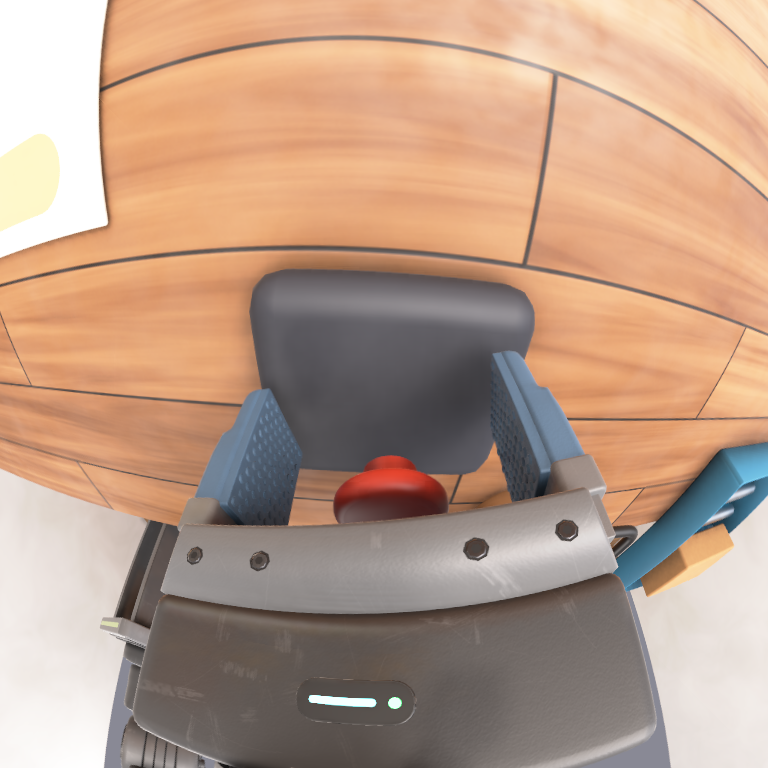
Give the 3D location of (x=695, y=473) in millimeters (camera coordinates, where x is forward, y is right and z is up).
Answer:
(254, 336, -97)

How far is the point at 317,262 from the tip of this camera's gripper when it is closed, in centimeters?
6.8

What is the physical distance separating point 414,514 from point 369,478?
20 mm

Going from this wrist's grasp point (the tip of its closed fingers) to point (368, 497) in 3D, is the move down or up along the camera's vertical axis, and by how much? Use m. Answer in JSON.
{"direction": "down", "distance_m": 0.023}

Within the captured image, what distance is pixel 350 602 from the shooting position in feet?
0.17

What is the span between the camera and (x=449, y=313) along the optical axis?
122mm

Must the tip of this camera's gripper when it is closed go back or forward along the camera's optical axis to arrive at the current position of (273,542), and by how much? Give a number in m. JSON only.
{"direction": "back", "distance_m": 0.066}

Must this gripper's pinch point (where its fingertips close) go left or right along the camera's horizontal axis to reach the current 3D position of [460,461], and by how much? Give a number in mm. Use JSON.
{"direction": "right", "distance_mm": 39}

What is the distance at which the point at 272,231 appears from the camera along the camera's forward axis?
129 millimetres

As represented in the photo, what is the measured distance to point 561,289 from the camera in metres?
0.14

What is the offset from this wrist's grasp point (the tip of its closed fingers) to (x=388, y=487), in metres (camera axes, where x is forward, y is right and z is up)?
(-0.036, 0.001, -0.020)

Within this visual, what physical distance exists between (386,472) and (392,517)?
0.02 m

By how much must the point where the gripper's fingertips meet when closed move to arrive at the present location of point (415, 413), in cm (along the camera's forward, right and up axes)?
(1.9, 1.3, -0.3)

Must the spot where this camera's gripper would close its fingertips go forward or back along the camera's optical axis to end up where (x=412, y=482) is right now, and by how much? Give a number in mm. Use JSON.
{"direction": "back", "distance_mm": 35}

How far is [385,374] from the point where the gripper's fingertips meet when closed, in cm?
1.5

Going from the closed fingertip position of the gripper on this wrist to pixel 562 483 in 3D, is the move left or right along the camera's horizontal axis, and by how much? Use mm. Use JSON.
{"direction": "right", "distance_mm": 39}

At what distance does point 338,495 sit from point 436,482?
1.19 inches

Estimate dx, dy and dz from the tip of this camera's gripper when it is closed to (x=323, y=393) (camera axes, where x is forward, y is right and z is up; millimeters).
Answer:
(12, -26, 6)

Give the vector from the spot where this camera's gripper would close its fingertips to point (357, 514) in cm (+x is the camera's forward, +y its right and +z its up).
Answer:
(-2.9, -0.9, -3.1)

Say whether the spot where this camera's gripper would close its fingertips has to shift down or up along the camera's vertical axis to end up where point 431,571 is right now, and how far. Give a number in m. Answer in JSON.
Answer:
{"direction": "down", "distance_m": 0.024}
